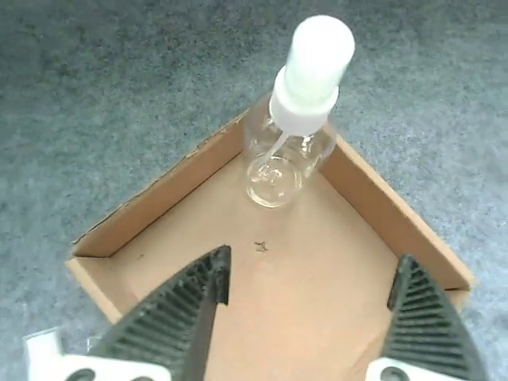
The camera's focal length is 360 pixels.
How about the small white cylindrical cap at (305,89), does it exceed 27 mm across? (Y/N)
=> N
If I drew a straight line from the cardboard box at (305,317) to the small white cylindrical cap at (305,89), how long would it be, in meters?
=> It comes to 0.155 m.
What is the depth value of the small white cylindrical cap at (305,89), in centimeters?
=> I'd estimate 11.0 cm.
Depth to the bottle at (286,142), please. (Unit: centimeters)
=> About 14.1 cm from the camera.
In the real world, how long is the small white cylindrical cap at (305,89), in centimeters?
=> around 4.3 cm
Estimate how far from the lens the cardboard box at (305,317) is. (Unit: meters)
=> It's roughly 0.219 m from the lens.
